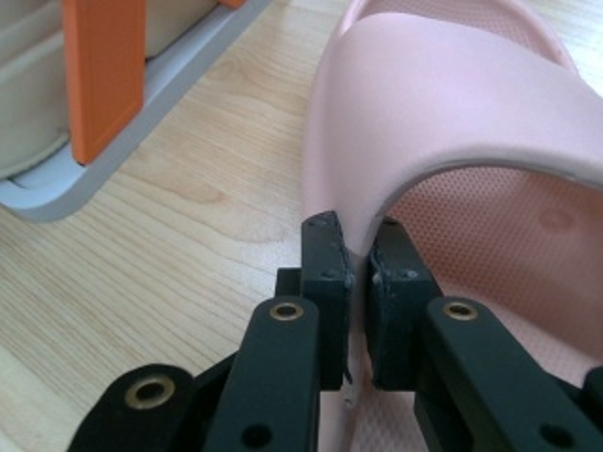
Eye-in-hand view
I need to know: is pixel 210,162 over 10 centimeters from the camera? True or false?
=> true
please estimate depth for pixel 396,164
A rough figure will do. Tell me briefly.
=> Somewhere near 9 centimeters.
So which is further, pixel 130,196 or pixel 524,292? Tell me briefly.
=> Pixel 130,196 is more distant.
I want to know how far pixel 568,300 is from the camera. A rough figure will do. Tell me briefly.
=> Maybe 13 centimeters.
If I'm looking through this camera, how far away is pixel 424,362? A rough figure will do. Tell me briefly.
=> It's 8 centimeters away.
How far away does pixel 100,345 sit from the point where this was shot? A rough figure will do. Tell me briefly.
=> 16 centimeters, roughly.
